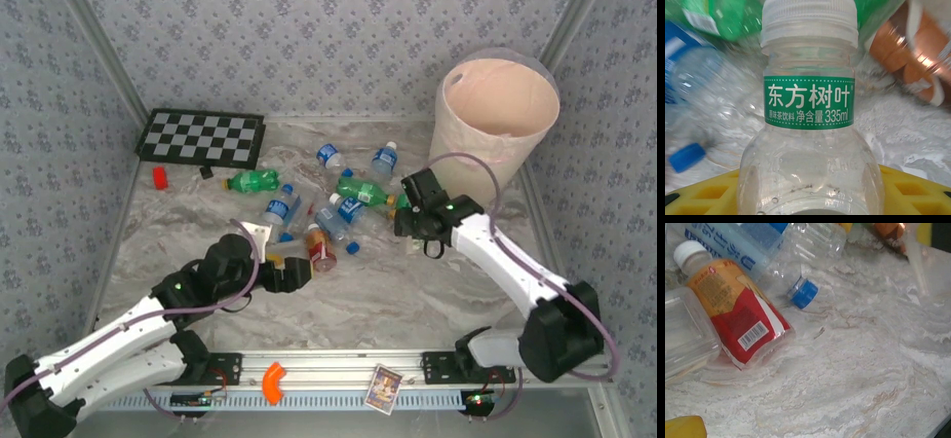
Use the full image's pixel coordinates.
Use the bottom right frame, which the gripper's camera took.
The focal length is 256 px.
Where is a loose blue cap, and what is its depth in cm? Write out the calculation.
Position in the image: (804, 293)
Edge pixels: (796, 305), (814, 284)
Apparent size = sqrt((814 - 796)^2 + (305 - 284)^2) = 28 px
True size ≈ 3.1 cm
Distance from the camera = focal length * true size / apparent size = 256 * 3.1 / 28 = 28.3 cm
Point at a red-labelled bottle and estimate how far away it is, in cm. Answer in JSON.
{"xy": [737, 313], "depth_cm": 20.9}
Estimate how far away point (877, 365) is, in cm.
36.5
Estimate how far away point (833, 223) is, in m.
0.32
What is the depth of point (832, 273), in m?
0.37
